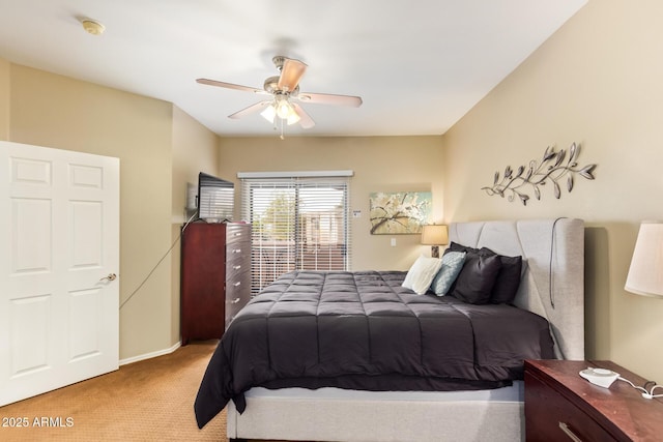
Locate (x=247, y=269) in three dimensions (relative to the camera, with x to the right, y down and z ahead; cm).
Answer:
(-118, 68, 410)

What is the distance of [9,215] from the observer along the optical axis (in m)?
2.23

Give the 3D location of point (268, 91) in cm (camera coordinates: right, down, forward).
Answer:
(-50, -102, 231)

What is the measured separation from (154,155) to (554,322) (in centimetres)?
369

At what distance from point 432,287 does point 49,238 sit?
3.19 metres

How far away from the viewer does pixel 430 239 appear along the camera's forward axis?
3.89m

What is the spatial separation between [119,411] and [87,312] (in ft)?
3.11

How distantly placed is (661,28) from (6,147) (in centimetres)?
410

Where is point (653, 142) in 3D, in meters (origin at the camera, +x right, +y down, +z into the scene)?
(1.56, -0.38, 1.42)

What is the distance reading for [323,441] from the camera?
5.93ft

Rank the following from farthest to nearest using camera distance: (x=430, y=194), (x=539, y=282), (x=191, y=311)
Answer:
(x=430, y=194) → (x=191, y=311) → (x=539, y=282)

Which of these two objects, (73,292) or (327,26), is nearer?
(327,26)

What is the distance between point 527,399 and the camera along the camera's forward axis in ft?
5.14

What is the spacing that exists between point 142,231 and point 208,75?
5.49 ft

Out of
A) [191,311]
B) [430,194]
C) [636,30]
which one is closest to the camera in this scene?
[636,30]

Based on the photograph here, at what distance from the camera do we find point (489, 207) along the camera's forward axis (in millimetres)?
3018

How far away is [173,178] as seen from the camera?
3188 millimetres

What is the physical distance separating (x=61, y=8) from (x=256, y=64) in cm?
121

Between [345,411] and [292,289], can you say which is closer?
[345,411]

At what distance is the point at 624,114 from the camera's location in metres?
1.55

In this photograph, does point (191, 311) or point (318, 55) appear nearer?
point (318, 55)

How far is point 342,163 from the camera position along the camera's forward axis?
435cm

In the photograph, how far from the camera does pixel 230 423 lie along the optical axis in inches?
70.7
